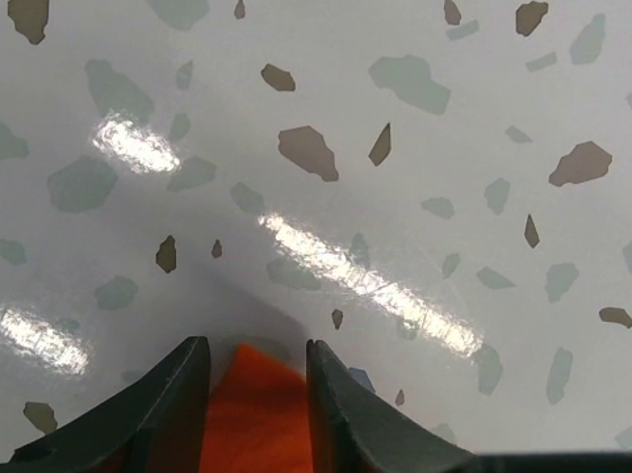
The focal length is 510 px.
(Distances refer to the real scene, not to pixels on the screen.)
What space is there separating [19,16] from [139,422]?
0.112m

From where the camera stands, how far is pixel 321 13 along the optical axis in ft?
0.487

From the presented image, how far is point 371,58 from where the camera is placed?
0.153 metres

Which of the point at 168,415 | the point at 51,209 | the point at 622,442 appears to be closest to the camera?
the point at 168,415

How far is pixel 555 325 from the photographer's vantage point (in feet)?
0.569

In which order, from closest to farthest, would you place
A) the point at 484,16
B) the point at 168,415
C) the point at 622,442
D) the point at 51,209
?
the point at 168,415
the point at 51,209
the point at 484,16
the point at 622,442

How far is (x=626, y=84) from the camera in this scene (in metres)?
0.171

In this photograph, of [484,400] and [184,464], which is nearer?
[184,464]

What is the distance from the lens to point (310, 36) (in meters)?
0.148

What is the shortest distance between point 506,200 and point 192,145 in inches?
3.87

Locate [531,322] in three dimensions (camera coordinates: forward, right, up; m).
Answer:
(0.171, 0.071, -0.029)

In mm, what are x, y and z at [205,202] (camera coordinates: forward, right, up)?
(146, -32, 9)

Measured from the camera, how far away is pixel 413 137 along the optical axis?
0.516 ft

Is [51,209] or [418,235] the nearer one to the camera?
[51,209]

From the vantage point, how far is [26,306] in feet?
0.450

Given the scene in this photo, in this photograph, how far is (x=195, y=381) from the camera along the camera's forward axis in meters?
0.119

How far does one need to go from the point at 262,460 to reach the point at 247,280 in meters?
0.057

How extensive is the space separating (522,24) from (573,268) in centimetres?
7.9

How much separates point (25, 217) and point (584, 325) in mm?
178

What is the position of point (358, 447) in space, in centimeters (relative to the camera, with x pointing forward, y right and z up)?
(7.3, 0.6, -3.1)

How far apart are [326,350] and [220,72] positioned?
0.267 ft

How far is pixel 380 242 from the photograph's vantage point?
0.518 feet

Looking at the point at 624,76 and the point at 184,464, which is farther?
the point at 624,76
